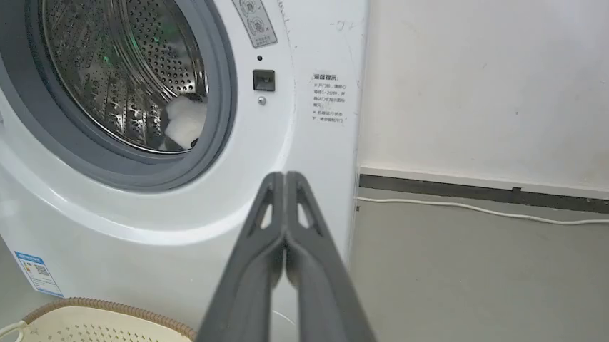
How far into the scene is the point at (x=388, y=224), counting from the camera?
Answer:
About 89.1 centimetres
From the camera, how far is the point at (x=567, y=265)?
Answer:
About 76.7 centimetres
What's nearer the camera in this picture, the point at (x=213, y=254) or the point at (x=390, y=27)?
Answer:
The point at (x=213, y=254)
